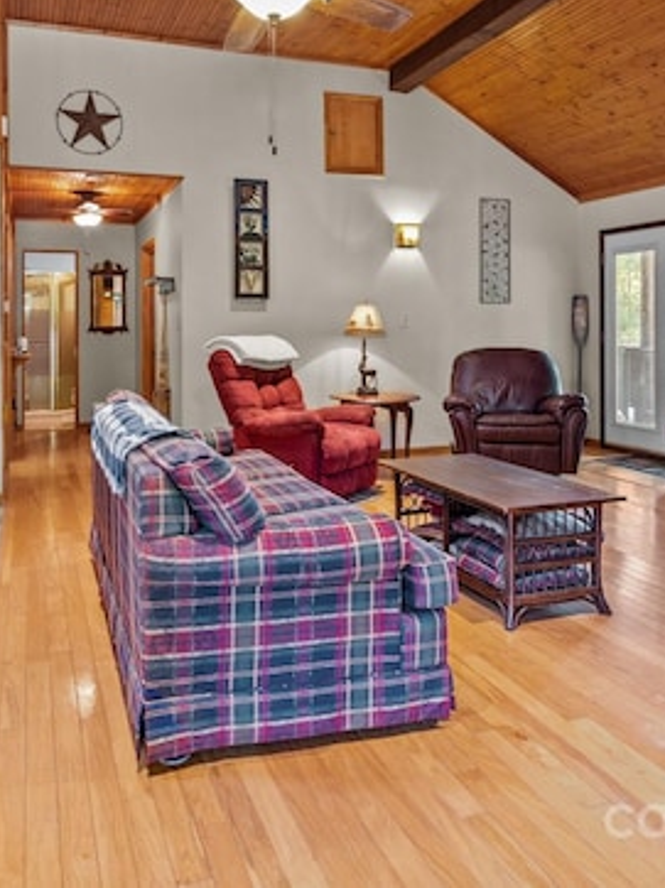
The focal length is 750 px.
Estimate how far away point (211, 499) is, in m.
2.072
